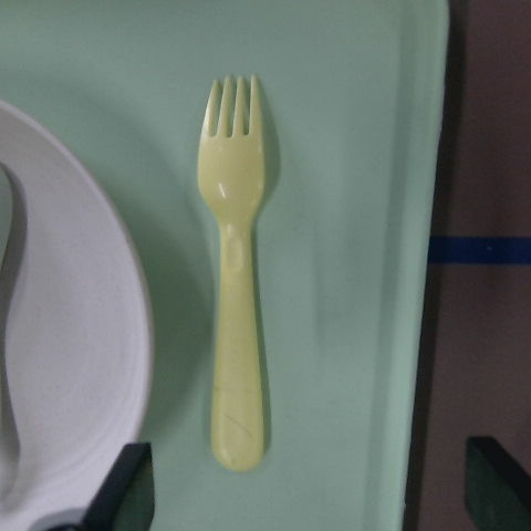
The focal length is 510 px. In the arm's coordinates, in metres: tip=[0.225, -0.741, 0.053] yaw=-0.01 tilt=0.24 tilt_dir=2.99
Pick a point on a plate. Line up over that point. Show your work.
Plate: at (79, 333)
Going straight down, the gripper lands at: (326, 403)
Gap right in the picture ≈ -0.106 m
Gap up in the picture ≈ 0.027 m
Picture right, in the arm's axes = (cos(yaw), sin(yaw)) = (cos(-0.01), sin(-0.01)) = (1.000, -0.010)
Picture up, in the arm's axes = (-sin(yaw), cos(yaw)) = (0.010, 1.000)
Move = gap right · picture right + gap up · picture up = -0.106 · (1.000, -0.010) + 0.027 · (0.010, 1.000) = (-0.106, 0.028) m
Goal = tip + move = (0.225, -0.741) + (-0.106, 0.028) = (0.119, -0.713) m
Distance to move = √((-0.106)² + 0.028²) = 0.110 m
Lined up before moving (within 0.02 m)? 0.110 ≥ 0.02, so no
